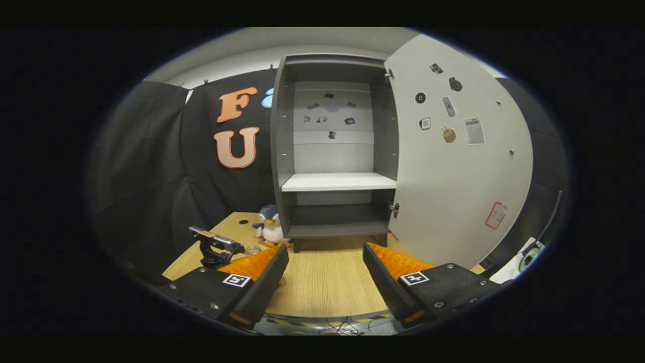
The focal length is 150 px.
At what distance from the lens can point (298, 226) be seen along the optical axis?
54.7 centimetres

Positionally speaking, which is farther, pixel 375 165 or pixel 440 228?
pixel 375 165

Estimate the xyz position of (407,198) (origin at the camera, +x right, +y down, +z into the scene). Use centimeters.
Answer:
(24.6, 1.7, 39.5)

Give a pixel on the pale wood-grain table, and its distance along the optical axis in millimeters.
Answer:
(322, 282), 374 millimeters

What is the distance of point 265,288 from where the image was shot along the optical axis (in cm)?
7.8

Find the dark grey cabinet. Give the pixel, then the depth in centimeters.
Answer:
(335, 151), 70.5 centimeters

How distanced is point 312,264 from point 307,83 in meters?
0.912

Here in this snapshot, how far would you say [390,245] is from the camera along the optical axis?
0.516 metres

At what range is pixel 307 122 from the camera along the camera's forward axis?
649 millimetres

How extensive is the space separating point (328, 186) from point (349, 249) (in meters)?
0.285

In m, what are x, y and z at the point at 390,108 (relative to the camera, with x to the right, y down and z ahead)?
(0.247, -0.350, 0.423)

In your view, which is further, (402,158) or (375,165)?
(375,165)

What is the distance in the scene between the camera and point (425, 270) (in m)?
0.069

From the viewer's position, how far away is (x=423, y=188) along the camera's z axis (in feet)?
1.047

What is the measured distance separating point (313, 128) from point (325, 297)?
2.467 feet

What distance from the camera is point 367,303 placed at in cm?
27.7

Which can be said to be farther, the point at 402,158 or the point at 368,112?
the point at 368,112

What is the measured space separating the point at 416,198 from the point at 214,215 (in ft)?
3.579

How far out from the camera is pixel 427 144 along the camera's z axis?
277mm

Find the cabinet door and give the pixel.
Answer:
(461, 167)
